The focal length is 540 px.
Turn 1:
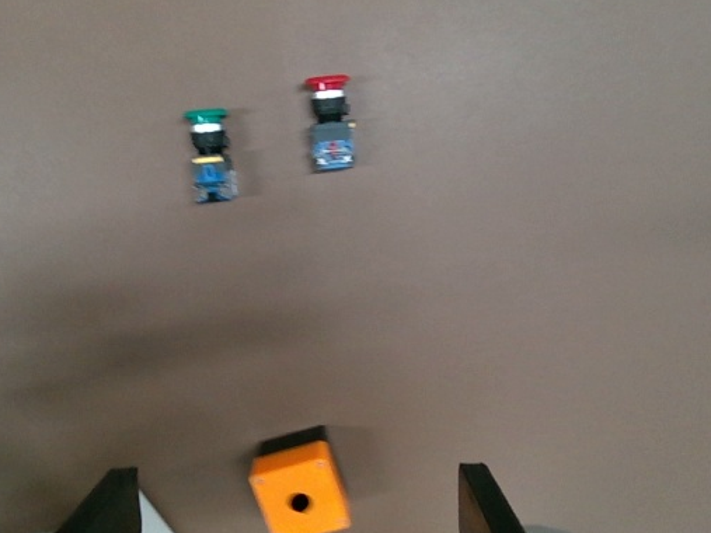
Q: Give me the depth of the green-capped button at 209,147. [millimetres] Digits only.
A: 460
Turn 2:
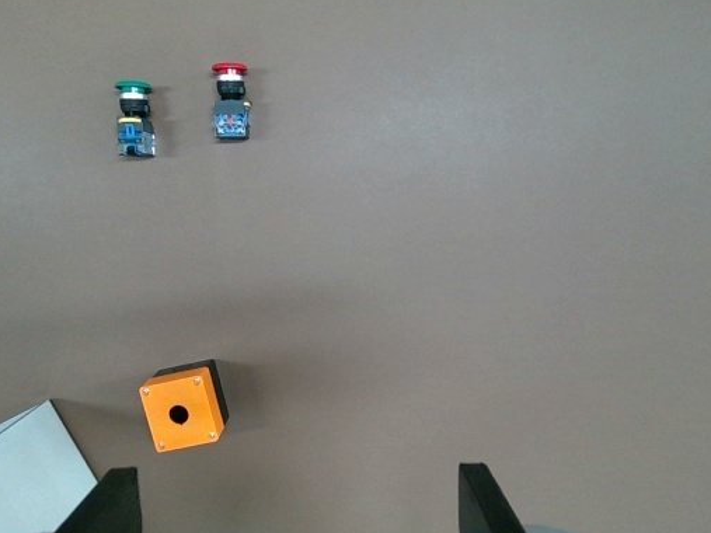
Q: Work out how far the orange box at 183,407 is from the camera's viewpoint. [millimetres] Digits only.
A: 593
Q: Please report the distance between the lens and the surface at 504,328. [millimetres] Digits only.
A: 645
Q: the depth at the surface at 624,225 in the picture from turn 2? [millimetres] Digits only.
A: 632
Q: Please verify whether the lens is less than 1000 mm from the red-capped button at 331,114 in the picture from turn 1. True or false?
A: true
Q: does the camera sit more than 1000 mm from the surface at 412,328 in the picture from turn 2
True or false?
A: false
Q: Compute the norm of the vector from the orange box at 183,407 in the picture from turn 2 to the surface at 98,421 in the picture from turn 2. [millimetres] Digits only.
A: 140
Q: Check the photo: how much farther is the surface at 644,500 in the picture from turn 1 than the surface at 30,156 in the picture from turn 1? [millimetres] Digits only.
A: 109
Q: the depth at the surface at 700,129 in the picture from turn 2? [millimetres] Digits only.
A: 619
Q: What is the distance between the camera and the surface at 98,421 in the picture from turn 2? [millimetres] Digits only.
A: 649
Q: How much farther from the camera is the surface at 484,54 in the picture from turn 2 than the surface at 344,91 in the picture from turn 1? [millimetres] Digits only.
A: 124
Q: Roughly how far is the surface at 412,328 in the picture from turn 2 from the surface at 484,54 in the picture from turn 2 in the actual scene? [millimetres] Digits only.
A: 319
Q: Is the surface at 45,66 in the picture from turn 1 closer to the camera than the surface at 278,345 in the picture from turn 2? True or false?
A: true
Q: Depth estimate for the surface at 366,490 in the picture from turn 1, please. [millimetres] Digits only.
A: 572
